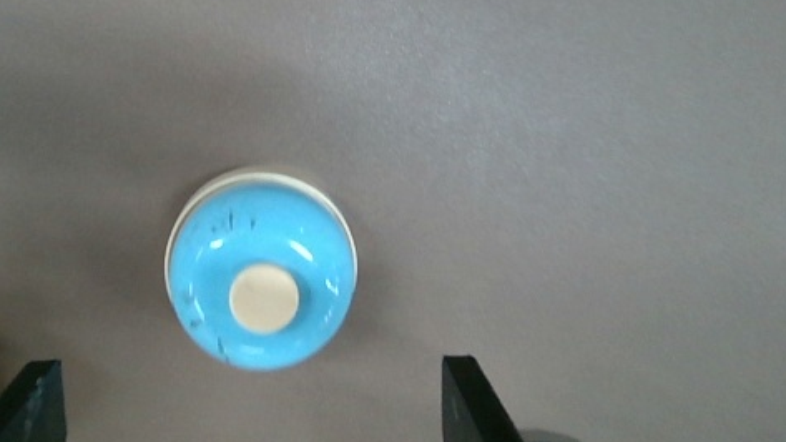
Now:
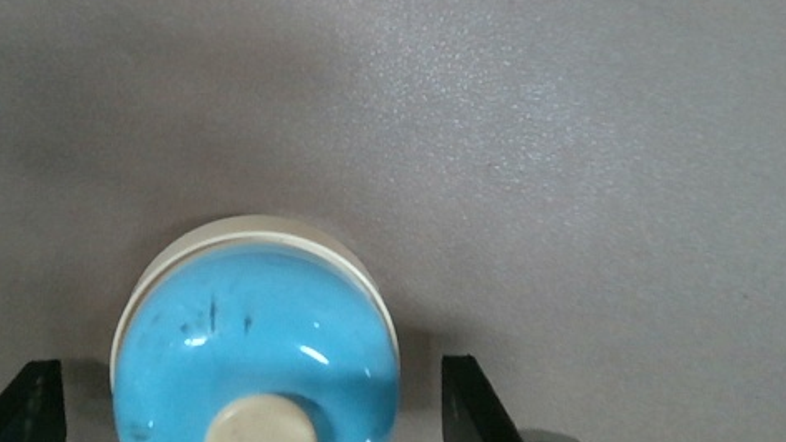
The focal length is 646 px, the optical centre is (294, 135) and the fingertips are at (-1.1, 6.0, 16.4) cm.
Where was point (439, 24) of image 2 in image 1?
[372, 31]
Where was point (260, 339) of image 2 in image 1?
[261, 233]
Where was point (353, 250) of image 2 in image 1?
[322, 186]
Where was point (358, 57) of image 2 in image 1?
[319, 56]
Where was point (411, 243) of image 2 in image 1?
[362, 180]
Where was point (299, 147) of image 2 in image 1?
[282, 119]
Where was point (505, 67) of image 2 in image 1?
[420, 58]
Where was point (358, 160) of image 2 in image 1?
[323, 126]
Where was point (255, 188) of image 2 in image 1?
[254, 147]
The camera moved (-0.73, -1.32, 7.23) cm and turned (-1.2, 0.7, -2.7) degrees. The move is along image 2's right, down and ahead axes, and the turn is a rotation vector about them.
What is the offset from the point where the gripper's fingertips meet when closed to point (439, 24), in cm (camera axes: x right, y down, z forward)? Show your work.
Match in image 1: (372, 31)
Lens distortion: small
Without the rotation = (372, 31) rotated by (1.2, -0.7, 2.7) degrees = (369, 21)
Shift in x = 369 - 439 = -70 px
Pixels from centre = 369 - 294 = 75 px
Depth = (focal length * move right - pixels from centre * move ahead) / shift = (646 * (-0.73) - 75 * 7.23) / (-70) = (-471.58 - 542.25) / (-70) = -1013.83 / (-70) = 14.5 cm
Right of the camera = (x - centre x) * depth / focal length = (439 - 294) * 14.5 / 646 = 3.3 cm
Down from the camera = (y - centre y) * depth / focal length = (24 - 135) * 14.5 / 646 = -2.5 cm
From the fingertips = (right, down, depth) - fingertips = (3.3, -2.5, 14.5) - (-1.1, 6.0, 16.4) = (4.4, -8.5, -1.9) cm
If I closed now, would that point be between the fingertips? no
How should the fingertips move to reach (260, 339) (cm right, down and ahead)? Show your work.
Match in image 1: (261, 233)
Lens distortion: small
Without the rotation = (261, 233) rotated by (1.2, -0.7, 2.7) degrees = (249, 217)
Shift in y = 217 - 339 = -122 px
Pixels from centre = 217 - 135 = 82 px
Depth = (focal length * move down - pixels from centre * move ahead) / shift = (646 * (-1.32) - 82 * 7.23) / (-122) = (-852.72 - 592.86) / (-122) = -1445.58 / (-122) = 11.8 cm
Right of the camera = (x - centre x) * depth / focal length = (260 - 294) * 11.8 / 646 = -0.6 cm
Down from the camera = (y - centre y) * depth / focal length = (339 - 135) * 11.8 / 646 = 3.7 cm
From the fingertips = (right, down, depth) - fingertips = (-0.6, 3.7, 11.8) - (-1.1, 6.0, 16.4) = (0.5, -2.3, -4.6) cm
If I closed now, would that point be between the fingertips? no
